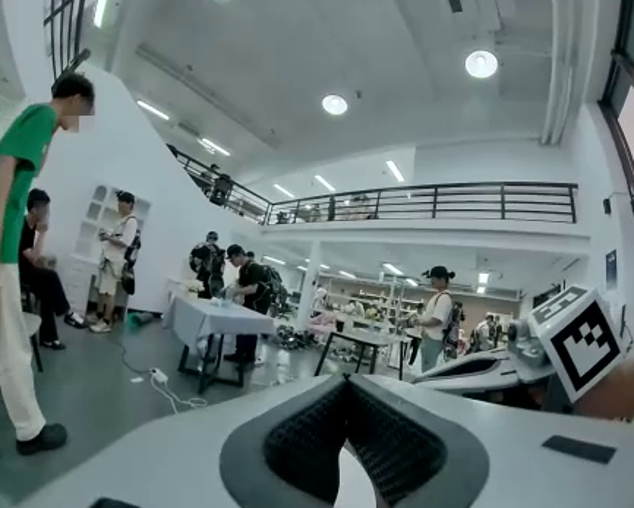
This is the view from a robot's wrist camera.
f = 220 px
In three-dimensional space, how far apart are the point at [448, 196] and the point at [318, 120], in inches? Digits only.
175.1
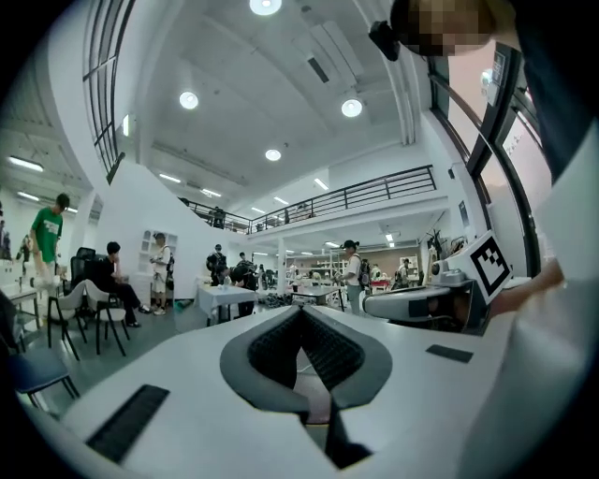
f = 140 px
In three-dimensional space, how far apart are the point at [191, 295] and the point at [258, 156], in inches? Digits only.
248.3
